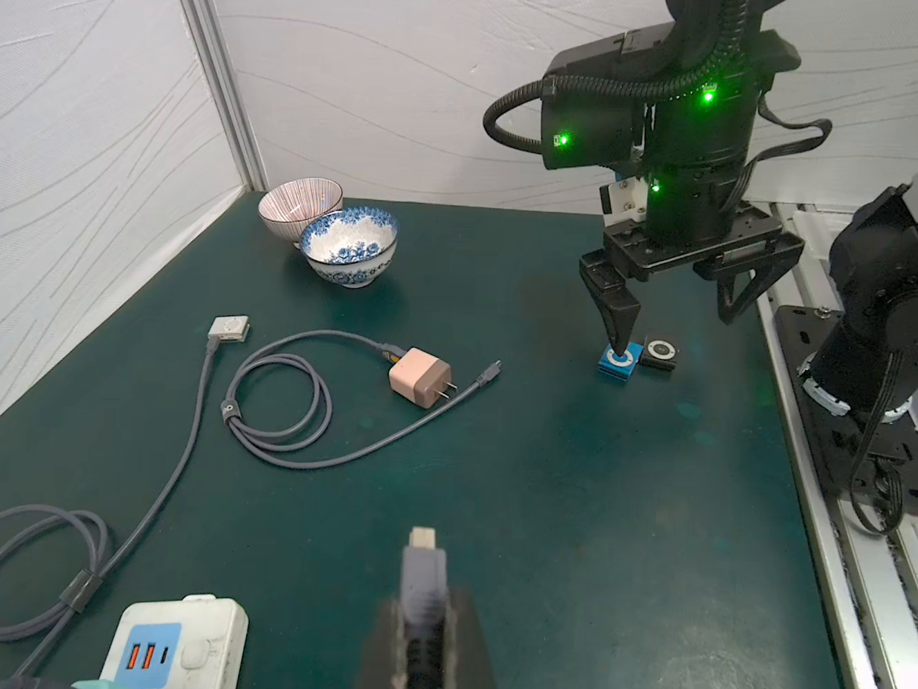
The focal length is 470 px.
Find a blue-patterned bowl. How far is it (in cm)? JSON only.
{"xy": [346, 244], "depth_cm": 59.3}
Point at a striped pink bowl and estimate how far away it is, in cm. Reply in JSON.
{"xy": [305, 198], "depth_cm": 65.1}
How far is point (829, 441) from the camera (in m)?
0.35
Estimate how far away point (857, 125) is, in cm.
50.8
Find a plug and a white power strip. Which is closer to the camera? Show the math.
Plug: at (420, 374), depth ≈ 42.3 cm
White power strip: at (176, 651), depth ≈ 28.7 cm
Compare the depths: 28.7 < 42.3
Closer: white power strip
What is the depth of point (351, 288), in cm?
56.4
